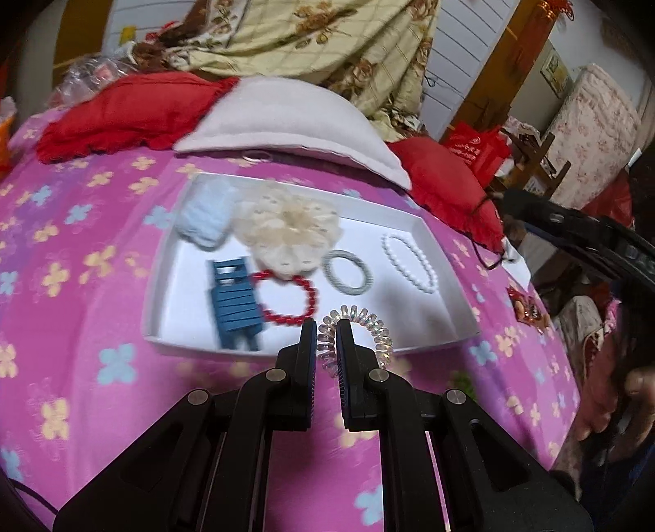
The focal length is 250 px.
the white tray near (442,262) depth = 32.8 centimeters
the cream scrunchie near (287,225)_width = 10.5 centimeters
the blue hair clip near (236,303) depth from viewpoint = 15.9 centimeters
